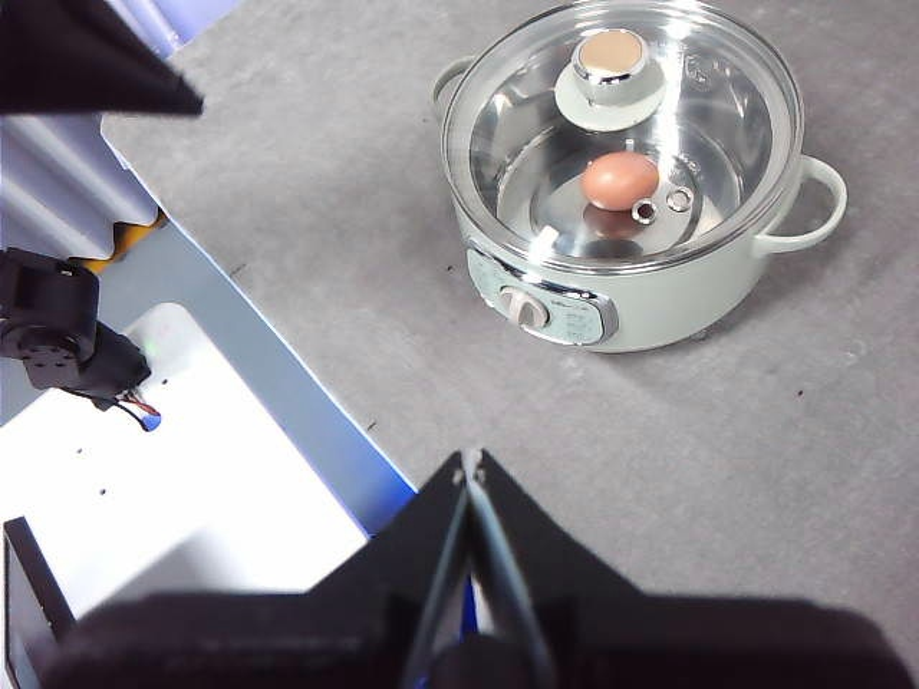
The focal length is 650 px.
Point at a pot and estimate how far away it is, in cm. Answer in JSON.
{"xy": [632, 287], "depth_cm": 40.5}
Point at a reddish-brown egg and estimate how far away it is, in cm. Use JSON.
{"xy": [621, 181], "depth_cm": 47.7}
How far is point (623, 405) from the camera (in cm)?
49.6
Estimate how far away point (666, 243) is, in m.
0.50
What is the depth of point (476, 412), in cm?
51.5
